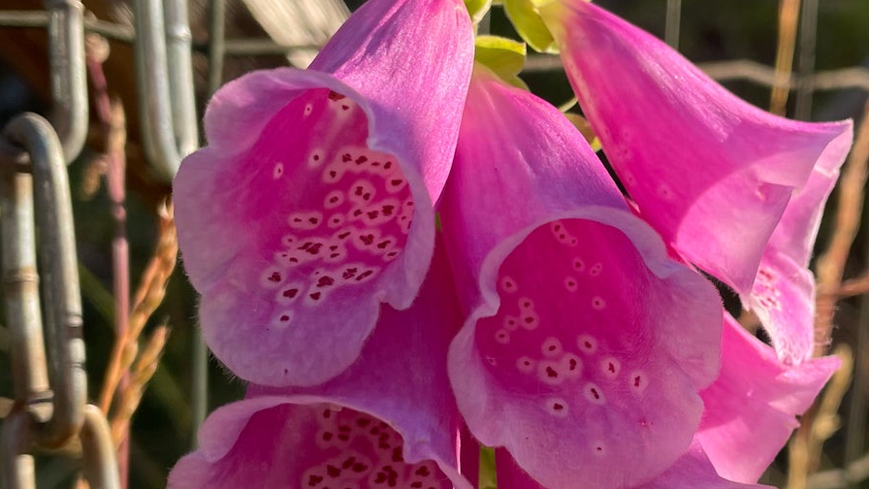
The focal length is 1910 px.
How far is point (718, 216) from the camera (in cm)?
22.1
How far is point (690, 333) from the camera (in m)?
0.20
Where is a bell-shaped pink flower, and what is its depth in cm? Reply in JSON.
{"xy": [569, 306], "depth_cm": 21.5}
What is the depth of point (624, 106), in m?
0.23
